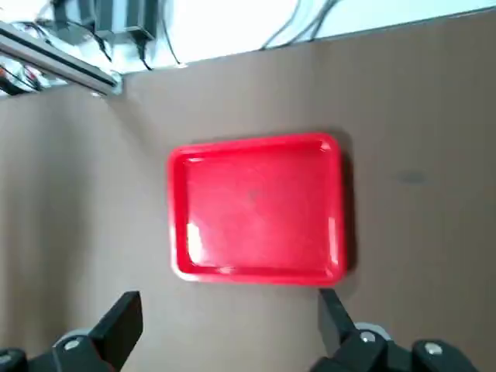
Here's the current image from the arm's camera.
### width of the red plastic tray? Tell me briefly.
Best guess: 32.9cm.

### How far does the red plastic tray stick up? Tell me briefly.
It's 3.2cm tall.

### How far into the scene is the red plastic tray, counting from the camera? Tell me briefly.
Roughly 57.6cm from the viewpoint.

